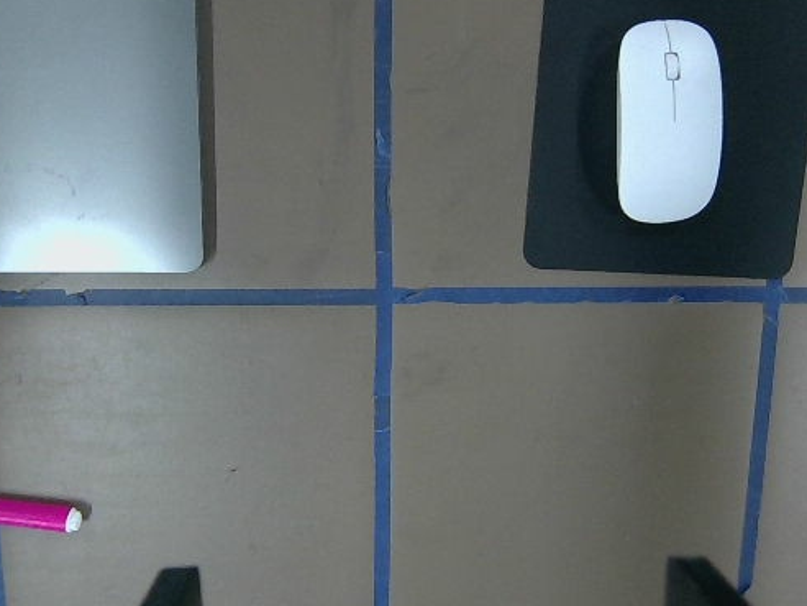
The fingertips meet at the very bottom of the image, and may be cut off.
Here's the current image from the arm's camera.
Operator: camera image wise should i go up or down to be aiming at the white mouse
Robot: up
